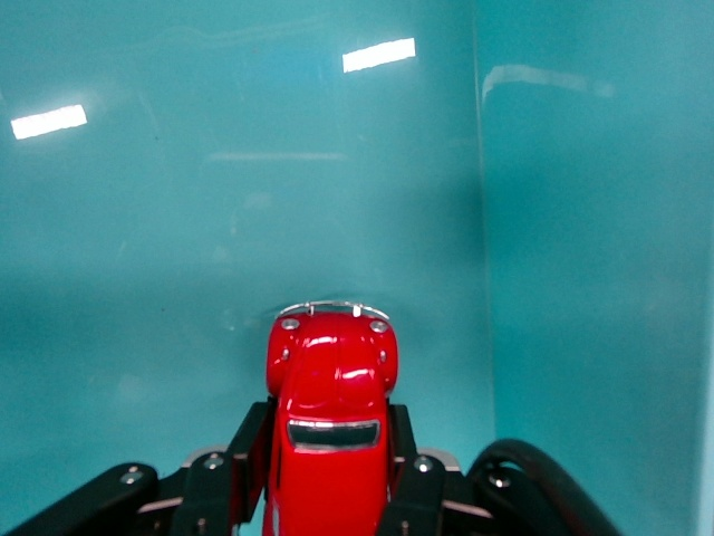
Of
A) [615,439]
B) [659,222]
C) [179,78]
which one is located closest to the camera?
[659,222]

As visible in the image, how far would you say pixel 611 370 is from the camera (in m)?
0.123

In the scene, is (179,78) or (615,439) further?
(179,78)

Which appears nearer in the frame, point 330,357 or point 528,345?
point 330,357

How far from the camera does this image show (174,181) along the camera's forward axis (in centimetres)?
15.8

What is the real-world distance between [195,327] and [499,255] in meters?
0.125

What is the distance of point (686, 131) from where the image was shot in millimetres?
91

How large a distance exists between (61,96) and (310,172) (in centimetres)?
8.8

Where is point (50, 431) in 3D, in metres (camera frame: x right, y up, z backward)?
(-0.124, -0.065, -0.171)

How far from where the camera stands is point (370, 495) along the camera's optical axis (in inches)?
5.03

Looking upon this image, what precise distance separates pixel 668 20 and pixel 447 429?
168mm

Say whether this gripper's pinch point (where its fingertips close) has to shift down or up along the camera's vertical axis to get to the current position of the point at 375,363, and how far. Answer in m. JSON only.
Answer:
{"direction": "up", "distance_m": 0.029}

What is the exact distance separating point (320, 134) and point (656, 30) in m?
0.105

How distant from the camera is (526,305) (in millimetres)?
161

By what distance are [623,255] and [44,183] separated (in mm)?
187

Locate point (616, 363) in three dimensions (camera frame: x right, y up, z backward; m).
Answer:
(0.072, -0.026, -0.121)

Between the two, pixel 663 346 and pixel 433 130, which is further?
pixel 433 130

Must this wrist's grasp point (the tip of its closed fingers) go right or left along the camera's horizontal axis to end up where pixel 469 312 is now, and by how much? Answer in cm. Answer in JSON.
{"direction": "right", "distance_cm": 5.8}

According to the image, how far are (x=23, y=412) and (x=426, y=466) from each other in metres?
0.159

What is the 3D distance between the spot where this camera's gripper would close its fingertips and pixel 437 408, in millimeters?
56

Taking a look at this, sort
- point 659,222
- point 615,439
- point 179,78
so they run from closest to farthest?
point 659,222, point 615,439, point 179,78

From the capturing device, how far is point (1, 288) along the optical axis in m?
0.157

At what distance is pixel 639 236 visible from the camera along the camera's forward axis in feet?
0.348

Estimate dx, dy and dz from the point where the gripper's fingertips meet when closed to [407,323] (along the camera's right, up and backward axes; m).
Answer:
(0.031, 0.037, -0.020)

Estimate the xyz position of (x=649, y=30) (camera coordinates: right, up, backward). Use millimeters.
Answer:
(65, 53, -95)

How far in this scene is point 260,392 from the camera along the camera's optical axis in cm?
18.1

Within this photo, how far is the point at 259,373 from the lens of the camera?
18.0cm
